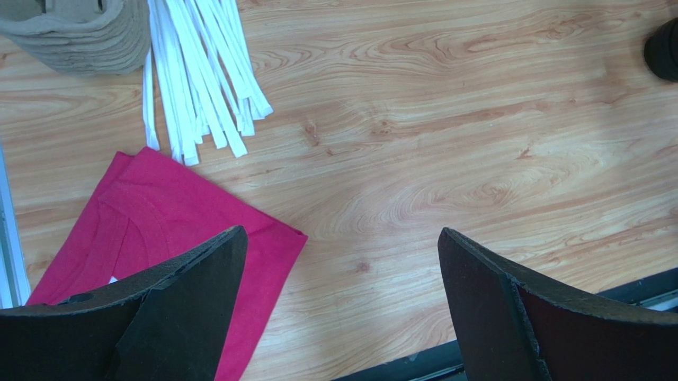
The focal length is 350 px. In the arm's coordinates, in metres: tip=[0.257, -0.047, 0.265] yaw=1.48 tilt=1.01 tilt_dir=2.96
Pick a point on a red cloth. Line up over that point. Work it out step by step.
Red cloth: pixel (159, 209)
Where the gripper would land: (311, 238)
Gap right in the picture ≈ -0.162 m
Gap up in the picture ≈ 0.027 m
Picture right, in the arm's axes = (cos(yaw), sin(yaw)) = (cos(1.48), sin(1.48)) = (0.091, 0.996)
Picture up, in the arm's axes = (-sin(yaw), cos(yaw)) = (-0.996, 0.091)
Move = gap right × picture right + gap up × picture up = -0.162 × (0.091, 0.996) + 0.027 × (-0.996, 0.091) = (-0.042, -0.159) m
Target = tip + move = (0.257, -0.047) + (-0.042, -0.159) = (0.215, -0.206) m
Distance to move = √((-0.042)² + (-0.159)²) = 0.164 m
Lined up already (within 0.02 m)? 0.164 ≥ 0.02, so no
